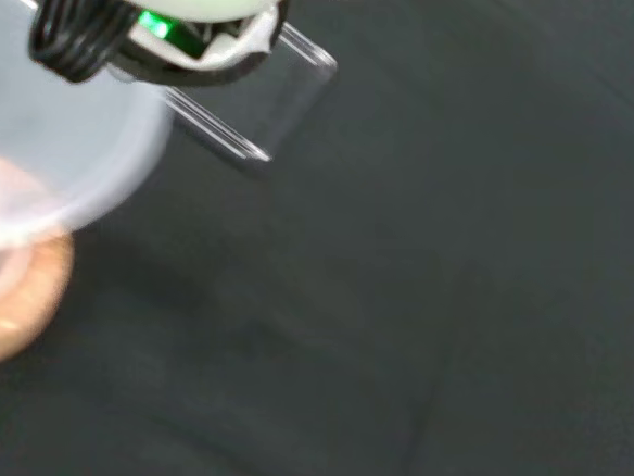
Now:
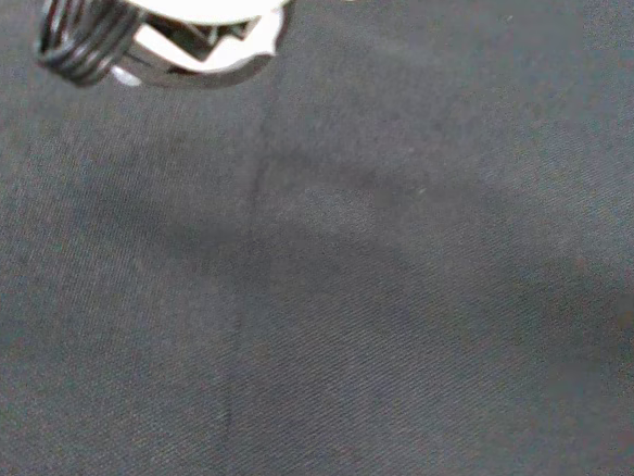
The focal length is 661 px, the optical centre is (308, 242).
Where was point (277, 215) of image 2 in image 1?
[422, 459]
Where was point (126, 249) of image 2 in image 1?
[352, 459]
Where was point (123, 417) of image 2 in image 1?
out of view
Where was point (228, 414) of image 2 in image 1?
out of view
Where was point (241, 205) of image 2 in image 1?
[406, 448]
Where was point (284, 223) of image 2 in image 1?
[425, 465]
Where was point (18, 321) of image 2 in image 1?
out of view
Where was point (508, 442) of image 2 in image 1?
out of view
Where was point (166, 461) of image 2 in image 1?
out of view
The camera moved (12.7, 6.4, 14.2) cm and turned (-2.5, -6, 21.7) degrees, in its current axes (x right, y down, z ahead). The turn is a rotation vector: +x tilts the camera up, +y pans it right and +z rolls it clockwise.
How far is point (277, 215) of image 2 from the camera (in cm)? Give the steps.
Match in image 1: (422, 459)
Lens distortion: small
Without the rotation = (422, 459) rotated by (2.5, 6, -21.7) degrees = (560, 363)
Shift in x = 560 - 277 = 283 px
Pixels from centre = 560 - 308 = 252 px
Depth = (focal length × move right - pixels from centre × move ahead) / shift = (661 × 12.7 - 252 × 14.2) / 283 = (8394.7 - 3578.4) / 283 = 4816.3 / 283 = 17.0 cm
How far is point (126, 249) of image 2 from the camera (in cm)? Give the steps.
Match in image 1: (352, 459)
Lens distortion: small
Without the rotation = (352, 459) rotated by (2.5, 6, -21.7) degrees = (492, 387)
Shift in x = 492 - 126 = 366 px
Pixels from centre = 492 - 308 = 184 px
Depth = (focal length × move right - pixels from centre × move ahead) / shift = (661 × 12.7 - 184 × 14.2) / 366 = (8394.7 - 2612.8) / 366 = 5781.9 / 366 = 15.8 cm
